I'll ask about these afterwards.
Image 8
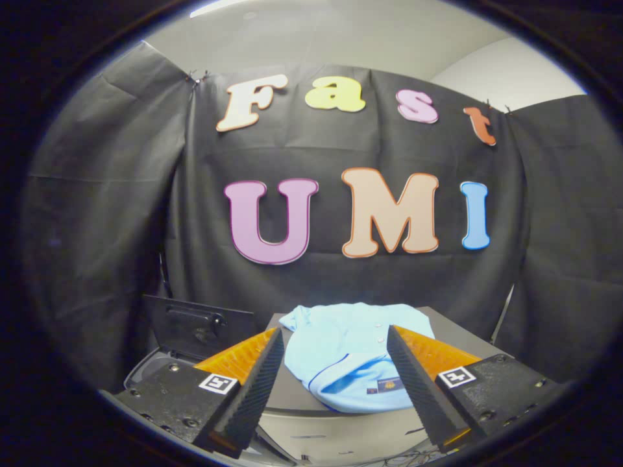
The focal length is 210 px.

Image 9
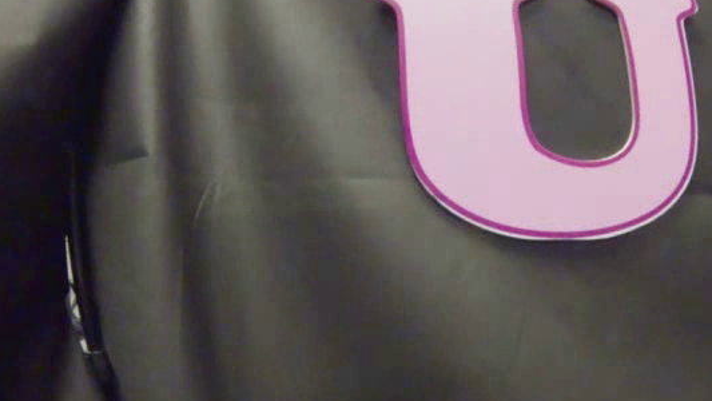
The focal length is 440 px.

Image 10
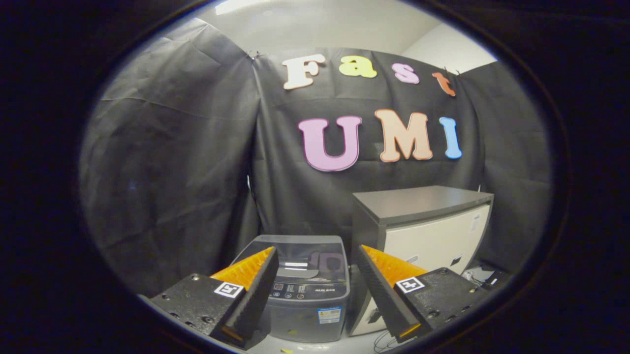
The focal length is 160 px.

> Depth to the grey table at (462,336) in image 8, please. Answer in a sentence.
Its depth is about 0.228 m.
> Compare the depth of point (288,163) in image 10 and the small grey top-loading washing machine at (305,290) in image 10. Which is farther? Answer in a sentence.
My answer is point (288,163) in image 10.
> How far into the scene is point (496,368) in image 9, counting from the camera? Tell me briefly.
Estimated at 0.299 m.
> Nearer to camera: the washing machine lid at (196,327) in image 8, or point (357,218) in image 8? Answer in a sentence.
The washing machine lid at (196,327) in image 8 sits closer.
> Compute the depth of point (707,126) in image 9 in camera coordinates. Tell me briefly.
0.278 m.
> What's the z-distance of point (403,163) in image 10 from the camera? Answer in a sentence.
I'd say 0.675 m.
